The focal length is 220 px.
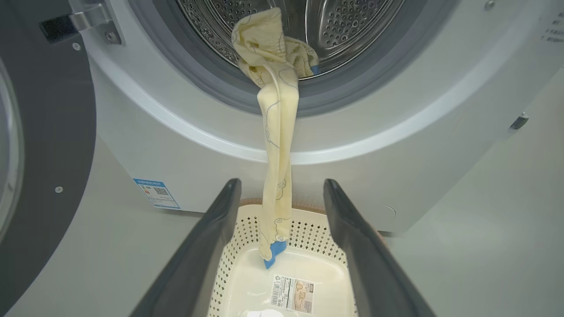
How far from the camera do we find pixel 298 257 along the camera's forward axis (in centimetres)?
45.2

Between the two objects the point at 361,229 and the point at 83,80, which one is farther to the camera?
the point at 83,80

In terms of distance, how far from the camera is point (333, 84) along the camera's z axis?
0.270 meters

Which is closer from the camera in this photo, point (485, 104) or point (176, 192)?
point (485, 104)

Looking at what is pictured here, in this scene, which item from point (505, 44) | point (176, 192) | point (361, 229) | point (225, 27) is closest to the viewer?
point (361, 229)

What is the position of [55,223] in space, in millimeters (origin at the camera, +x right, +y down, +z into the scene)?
(-234, 72, 212)

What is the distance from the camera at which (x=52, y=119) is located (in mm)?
188

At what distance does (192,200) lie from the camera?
0.465 metres

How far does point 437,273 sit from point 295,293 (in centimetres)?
30.3

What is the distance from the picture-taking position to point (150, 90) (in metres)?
0.283

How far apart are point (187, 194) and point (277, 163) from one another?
9.98 inches

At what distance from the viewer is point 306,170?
348mm

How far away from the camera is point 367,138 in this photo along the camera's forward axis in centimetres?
30.6

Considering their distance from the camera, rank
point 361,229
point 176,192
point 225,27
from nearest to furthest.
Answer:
1. point 361,229
2. point 225,27
3. point 176,192

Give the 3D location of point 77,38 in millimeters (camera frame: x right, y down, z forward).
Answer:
(-198, -113, 198)

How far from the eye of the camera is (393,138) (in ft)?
0.939

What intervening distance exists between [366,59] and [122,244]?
0.596 m

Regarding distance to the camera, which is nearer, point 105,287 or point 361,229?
point 361,229

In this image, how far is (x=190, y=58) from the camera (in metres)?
0.250

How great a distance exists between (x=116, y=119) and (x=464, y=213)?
77.9 centimetres

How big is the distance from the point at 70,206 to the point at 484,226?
80.3 cm

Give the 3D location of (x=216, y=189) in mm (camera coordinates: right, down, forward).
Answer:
(-126, 71, 422)

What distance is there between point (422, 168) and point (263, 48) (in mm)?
300
